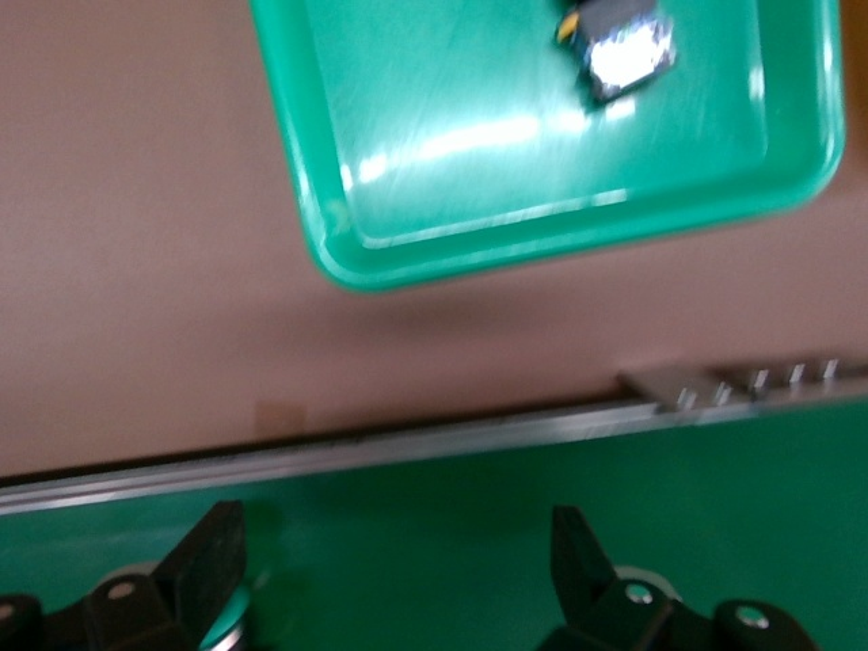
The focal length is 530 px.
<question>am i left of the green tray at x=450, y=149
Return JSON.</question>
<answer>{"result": true}</answer>
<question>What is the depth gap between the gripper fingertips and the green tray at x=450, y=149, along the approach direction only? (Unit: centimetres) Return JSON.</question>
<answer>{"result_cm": 11.8}</answer>
